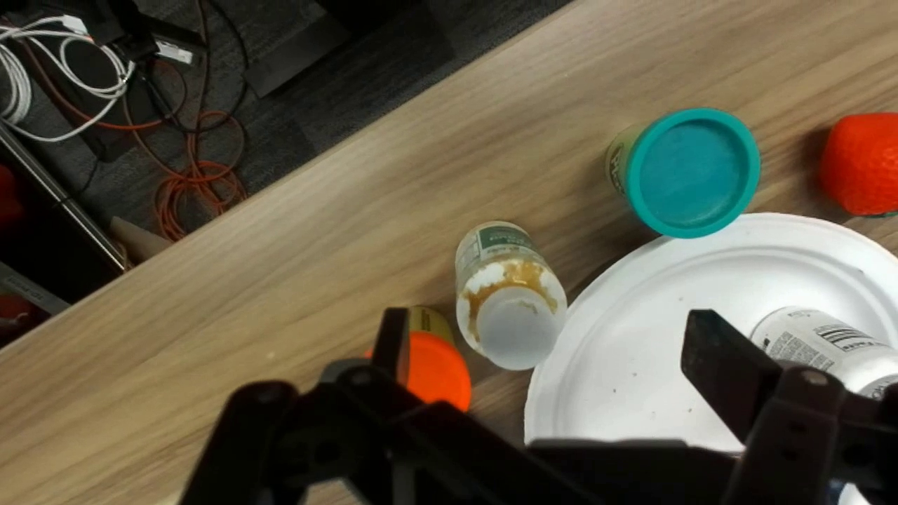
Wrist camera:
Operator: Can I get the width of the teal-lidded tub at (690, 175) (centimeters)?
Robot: 5.2 centimeters wide.
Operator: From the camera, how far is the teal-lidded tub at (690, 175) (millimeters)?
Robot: It's roughly 206 millimeters from the lens.
